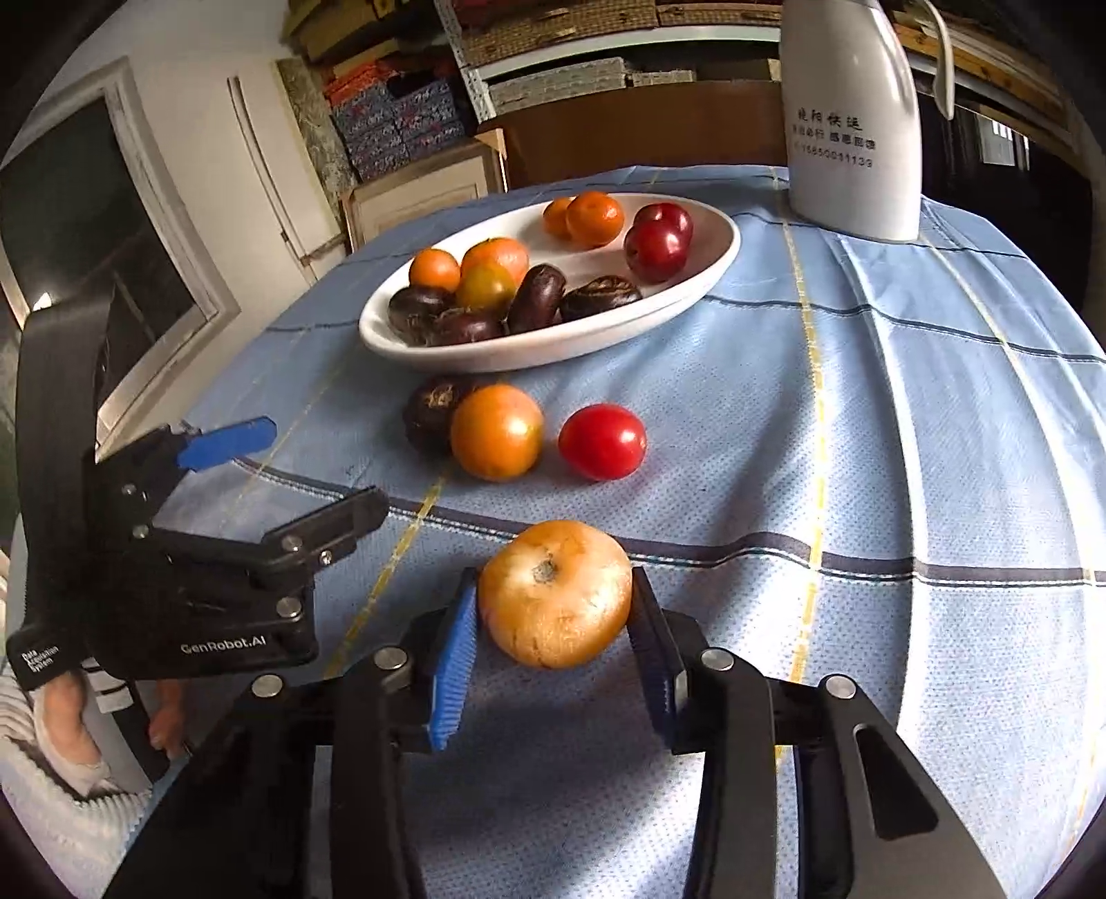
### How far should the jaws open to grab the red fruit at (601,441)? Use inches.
1.3 inches

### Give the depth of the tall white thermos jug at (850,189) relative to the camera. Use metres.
0.234 metres

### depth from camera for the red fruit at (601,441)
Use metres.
0.148 metres

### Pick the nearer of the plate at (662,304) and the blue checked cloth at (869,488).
The blue checked cloth

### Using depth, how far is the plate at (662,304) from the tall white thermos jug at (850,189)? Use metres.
0.270 metres

